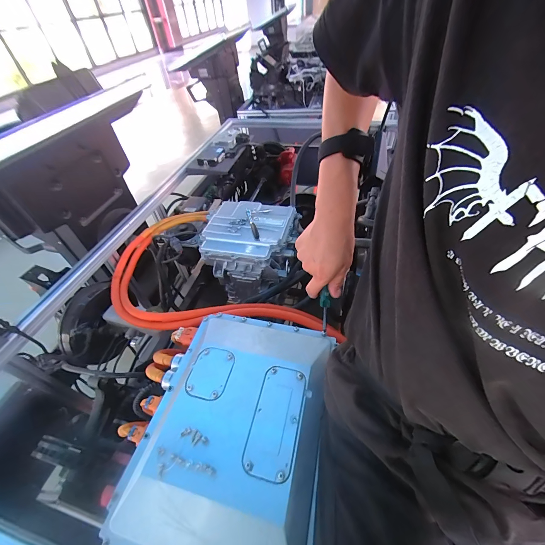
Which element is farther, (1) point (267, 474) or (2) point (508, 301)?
(1) point (267, 474)

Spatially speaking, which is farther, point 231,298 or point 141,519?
point 231,298

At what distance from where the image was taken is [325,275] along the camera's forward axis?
37.3 cm

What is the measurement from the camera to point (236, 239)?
2.614 feet

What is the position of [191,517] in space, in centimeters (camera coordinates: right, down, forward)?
(-11.1, 33.6, 36.6)

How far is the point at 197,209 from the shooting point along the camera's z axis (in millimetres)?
1097

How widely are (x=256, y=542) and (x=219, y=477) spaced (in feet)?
0.29

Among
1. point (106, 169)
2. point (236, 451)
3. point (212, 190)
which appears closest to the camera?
point (236, 451)

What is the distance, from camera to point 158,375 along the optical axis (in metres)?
0.55

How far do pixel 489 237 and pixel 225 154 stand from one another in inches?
47.15

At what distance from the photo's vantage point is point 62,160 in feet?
2.85

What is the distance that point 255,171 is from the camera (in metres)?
1.55

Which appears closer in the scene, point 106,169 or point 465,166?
point 465,166

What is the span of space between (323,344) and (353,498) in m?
0.26

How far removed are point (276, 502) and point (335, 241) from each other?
369 mm

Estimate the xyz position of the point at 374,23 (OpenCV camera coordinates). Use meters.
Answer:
(0.079, -0.192, 0.206)

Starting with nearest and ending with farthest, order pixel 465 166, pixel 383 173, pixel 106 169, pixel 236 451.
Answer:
pixel 465 166
pixel 383 173
pixel 236 451
pixel 106 169

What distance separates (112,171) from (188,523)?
45.33 inches

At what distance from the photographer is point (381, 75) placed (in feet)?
0.73

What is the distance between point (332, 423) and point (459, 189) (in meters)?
0.35

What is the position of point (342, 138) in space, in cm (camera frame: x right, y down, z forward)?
(9.1, -17.3, 34.5)

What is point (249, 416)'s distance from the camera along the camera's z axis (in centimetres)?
44.5

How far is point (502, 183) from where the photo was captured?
0.14 m
